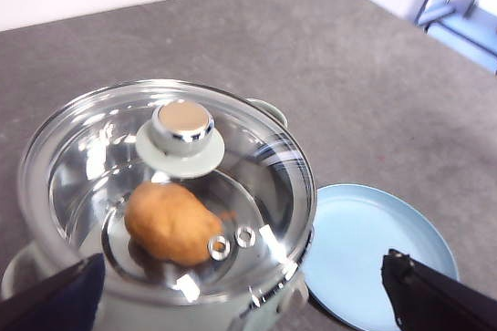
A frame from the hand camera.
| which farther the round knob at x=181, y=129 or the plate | plate |
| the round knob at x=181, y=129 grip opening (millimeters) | 45 |
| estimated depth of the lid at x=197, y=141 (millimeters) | 311 |
